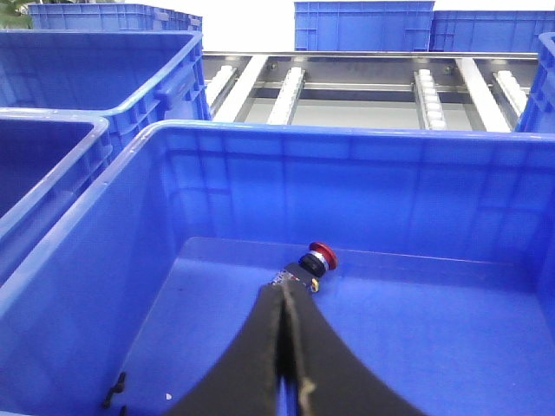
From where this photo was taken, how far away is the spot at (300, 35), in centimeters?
141
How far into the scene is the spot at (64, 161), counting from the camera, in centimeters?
40
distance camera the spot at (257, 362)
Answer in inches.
3
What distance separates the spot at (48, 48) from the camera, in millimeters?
785
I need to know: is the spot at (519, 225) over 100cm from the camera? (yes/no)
No.
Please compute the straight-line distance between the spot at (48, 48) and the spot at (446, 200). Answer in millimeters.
733
